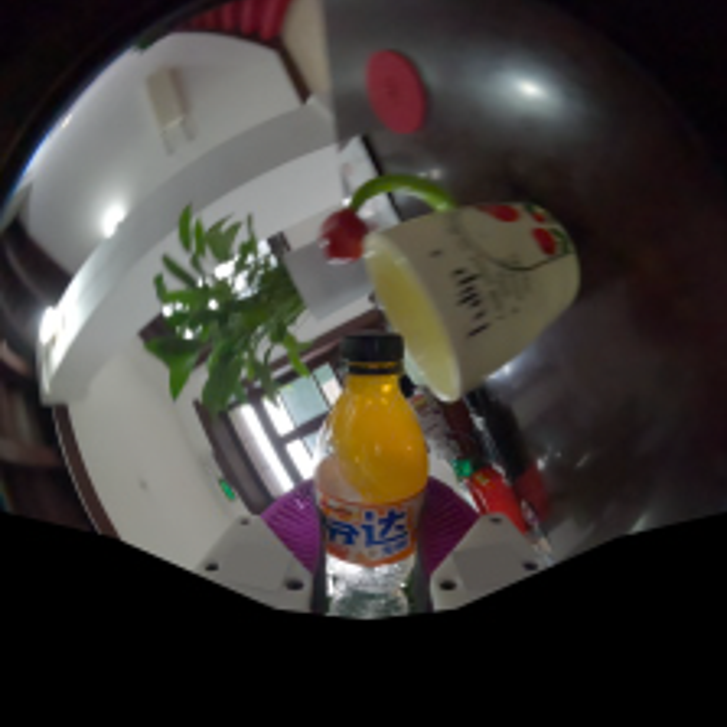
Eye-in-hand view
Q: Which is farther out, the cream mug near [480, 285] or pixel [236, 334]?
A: pixel [236, 334]
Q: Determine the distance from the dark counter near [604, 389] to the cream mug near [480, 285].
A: 0.119 m
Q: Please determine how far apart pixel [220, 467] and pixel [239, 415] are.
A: 0.791 m
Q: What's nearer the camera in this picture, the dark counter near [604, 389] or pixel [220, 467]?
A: the dark counter near [604, 389]
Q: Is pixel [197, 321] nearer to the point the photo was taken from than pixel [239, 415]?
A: yes
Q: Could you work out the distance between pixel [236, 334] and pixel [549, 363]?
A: 0.556 m
